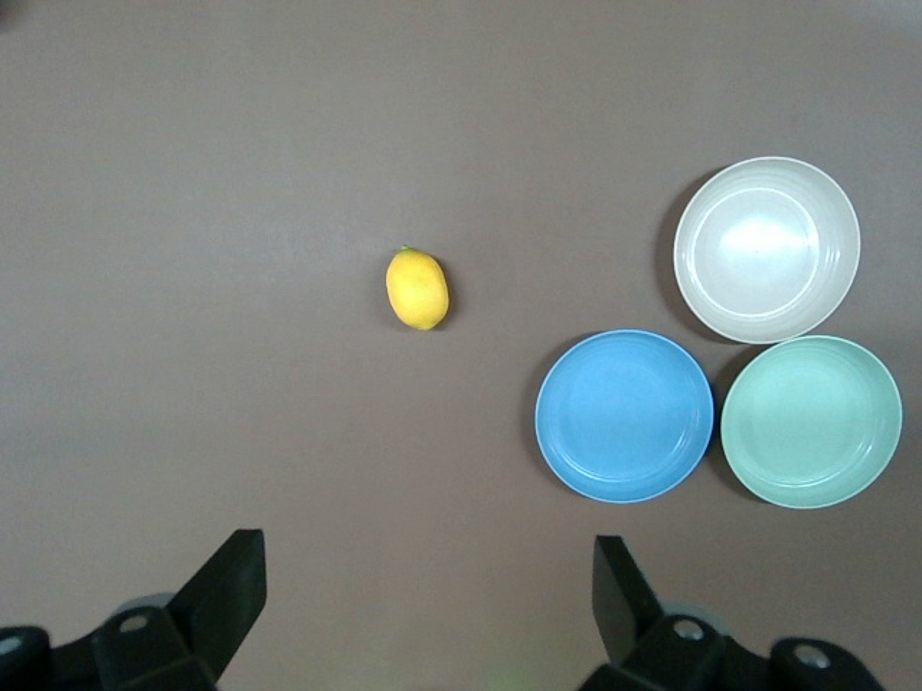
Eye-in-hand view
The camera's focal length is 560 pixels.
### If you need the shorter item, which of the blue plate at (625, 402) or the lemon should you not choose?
the blue plate

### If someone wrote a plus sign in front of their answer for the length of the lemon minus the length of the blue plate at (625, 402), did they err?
yes

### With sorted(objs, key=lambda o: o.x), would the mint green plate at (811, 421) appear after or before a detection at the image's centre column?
after

